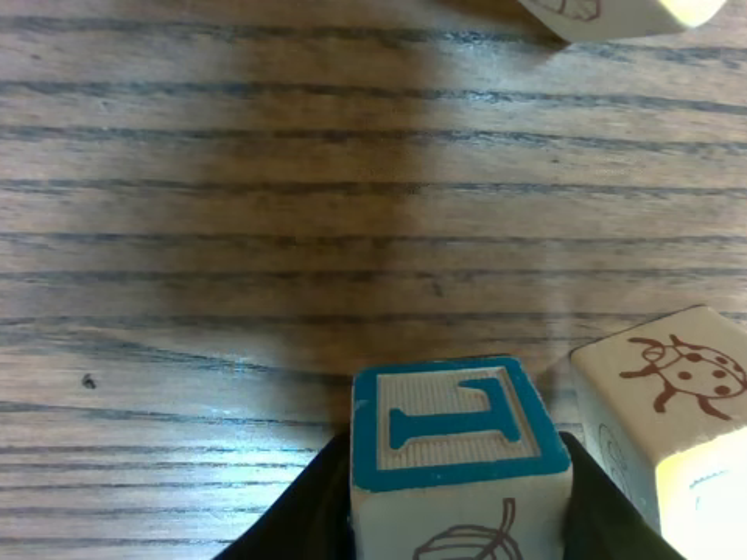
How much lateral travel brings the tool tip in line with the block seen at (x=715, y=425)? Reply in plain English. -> 4.0 cm to the right, more or less.
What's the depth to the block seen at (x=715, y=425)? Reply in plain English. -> About 7.3 cm.
